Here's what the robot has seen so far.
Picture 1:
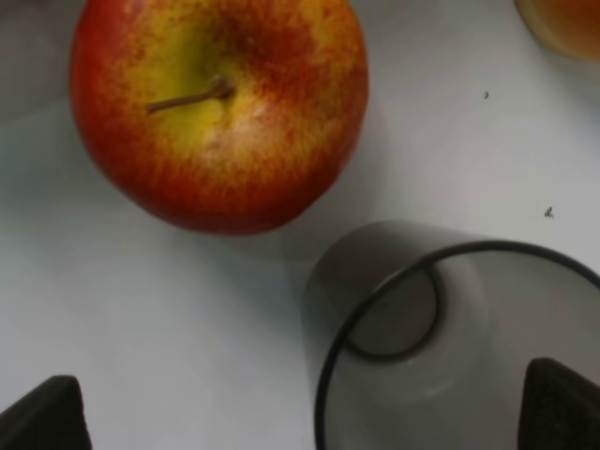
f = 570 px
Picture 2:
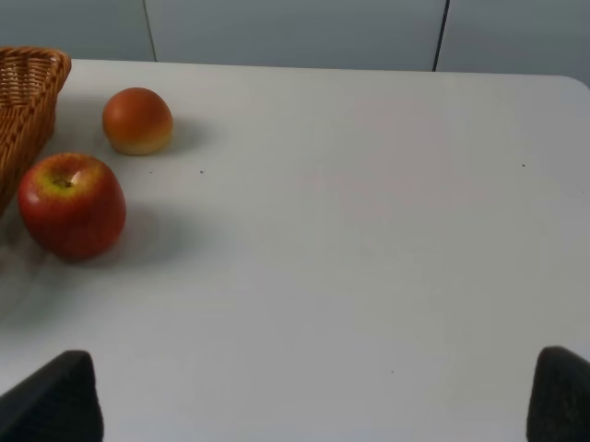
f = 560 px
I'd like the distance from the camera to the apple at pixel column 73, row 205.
43.1 cm

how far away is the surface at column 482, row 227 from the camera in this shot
50.7 cm

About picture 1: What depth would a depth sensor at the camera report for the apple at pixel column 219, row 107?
14.1 cm

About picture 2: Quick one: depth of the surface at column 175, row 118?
61.5 cm

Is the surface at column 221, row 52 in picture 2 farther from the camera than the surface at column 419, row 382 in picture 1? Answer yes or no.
yes

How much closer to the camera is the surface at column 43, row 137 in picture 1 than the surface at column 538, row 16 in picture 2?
53.6 cm

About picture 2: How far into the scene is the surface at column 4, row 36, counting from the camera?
83.5 cm

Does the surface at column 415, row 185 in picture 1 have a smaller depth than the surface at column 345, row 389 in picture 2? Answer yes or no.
yes

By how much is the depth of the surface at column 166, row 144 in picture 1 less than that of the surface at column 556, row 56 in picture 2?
63.8 cm

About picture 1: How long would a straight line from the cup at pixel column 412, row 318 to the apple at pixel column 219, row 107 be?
13.2 cm

